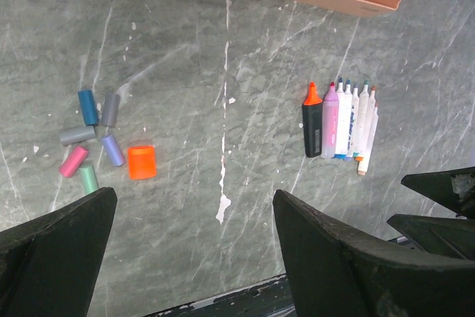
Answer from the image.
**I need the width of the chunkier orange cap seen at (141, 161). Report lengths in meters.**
0.026 m.

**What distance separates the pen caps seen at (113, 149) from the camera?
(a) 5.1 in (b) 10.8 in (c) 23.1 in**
b

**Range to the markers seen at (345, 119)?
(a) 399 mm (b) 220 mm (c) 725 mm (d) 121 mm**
a

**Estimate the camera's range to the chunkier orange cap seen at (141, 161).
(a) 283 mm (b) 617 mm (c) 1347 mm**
a

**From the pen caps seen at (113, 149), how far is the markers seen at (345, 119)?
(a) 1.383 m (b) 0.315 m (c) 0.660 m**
b

